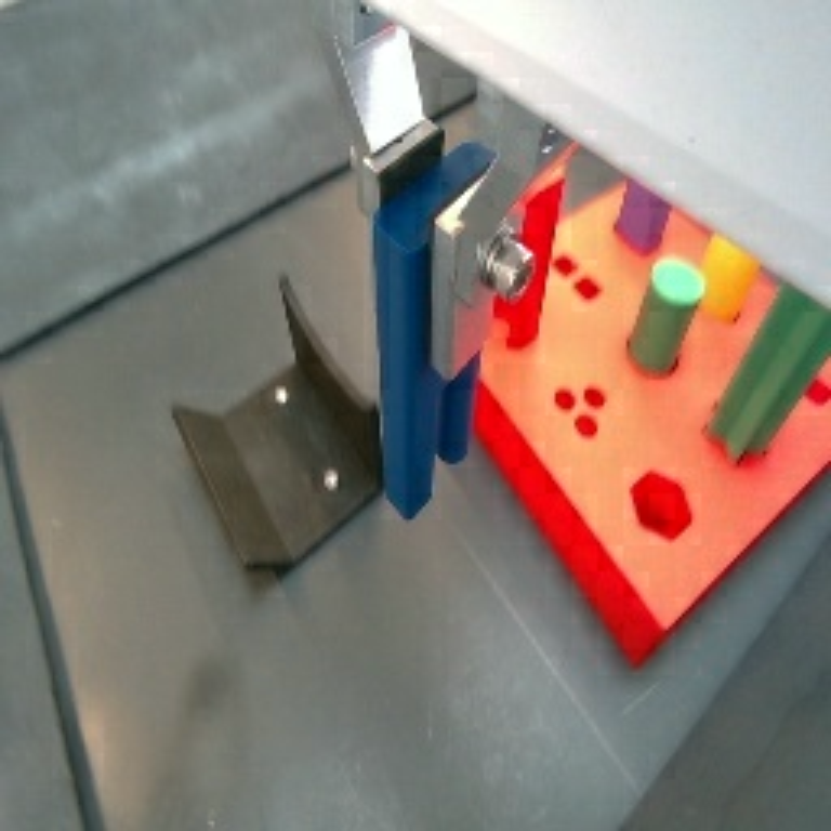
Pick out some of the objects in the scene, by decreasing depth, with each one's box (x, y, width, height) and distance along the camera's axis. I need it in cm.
purple peg: [614, 179, 58, 74], 39.3 cm
black metal bracket: [172, 276, 211, 299], 37.8 cm
yellow peg: [701, 234, 59, 87], 34.8 cm
red peg board: [477, 188, 354, 477], 31.5 cm
green peg: [630, 260, 74, 117], 31.4 cm
green peg: [708, 286, 123, 175], 26.2 cm

